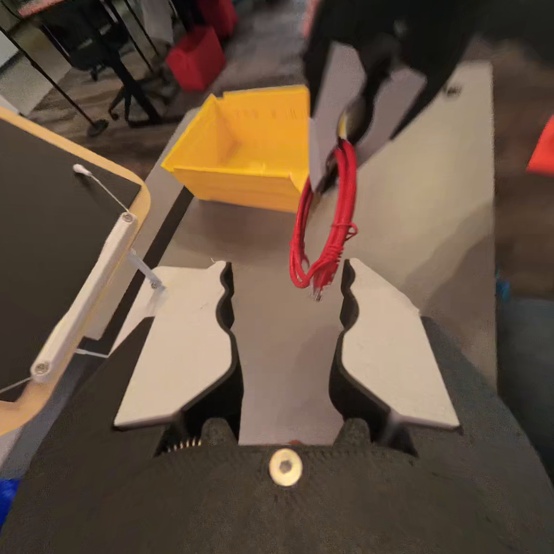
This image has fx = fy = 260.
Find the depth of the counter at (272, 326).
40.6cm

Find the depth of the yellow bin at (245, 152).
63.2cm

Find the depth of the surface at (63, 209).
33.6cm

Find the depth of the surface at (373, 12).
13.8cm

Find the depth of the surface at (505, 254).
98.5cm

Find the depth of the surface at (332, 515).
4.2cm

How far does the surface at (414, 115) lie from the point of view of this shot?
17.7cm

